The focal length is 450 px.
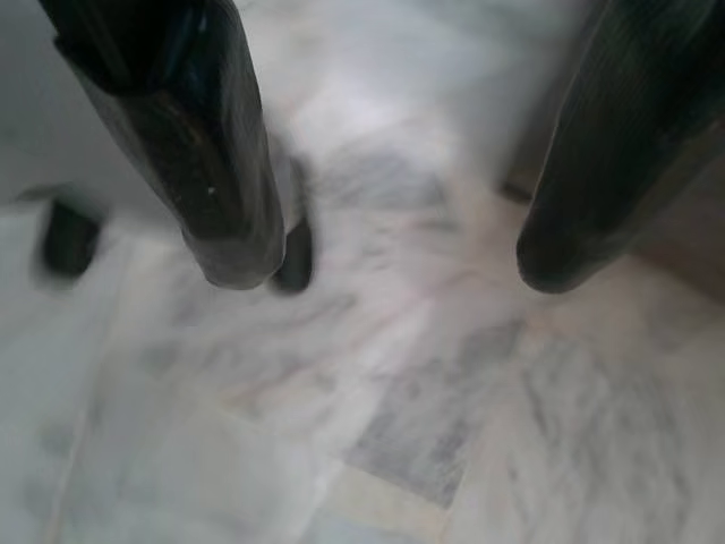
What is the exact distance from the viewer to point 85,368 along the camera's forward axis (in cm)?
57.8

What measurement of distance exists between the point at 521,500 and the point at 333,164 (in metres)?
0.532

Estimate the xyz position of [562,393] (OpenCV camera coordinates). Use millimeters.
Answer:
(280, 167, 632)

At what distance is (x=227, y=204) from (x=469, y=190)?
2.015ft

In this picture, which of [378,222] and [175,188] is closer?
[175,188]

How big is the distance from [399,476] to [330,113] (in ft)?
1.677

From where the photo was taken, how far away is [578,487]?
2.032ft

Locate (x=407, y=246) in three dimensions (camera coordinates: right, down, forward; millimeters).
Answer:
(58, -42, 629)

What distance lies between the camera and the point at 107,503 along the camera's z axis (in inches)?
22.35

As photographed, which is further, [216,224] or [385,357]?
[385,357]

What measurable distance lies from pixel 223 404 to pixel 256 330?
105mm

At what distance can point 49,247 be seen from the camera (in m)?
0.571

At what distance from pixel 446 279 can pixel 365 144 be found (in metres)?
0.224

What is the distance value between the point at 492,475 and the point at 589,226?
0.618m

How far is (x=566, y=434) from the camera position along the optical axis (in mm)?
626

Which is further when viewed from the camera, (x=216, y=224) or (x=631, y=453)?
(x=631, y=453)

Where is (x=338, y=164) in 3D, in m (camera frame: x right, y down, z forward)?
(-0.039, -0.157, 0.631)

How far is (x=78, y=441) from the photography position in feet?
1.875

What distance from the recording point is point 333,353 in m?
0.608

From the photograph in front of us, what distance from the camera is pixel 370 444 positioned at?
59.9 centimetres

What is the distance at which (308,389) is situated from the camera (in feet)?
1.968
